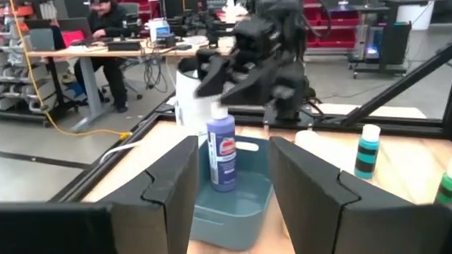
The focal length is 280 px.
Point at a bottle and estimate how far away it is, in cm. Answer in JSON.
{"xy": [221, 143], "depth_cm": 47.2}
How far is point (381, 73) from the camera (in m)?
3.844
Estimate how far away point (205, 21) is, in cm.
209.2
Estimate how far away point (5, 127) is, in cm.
286.6
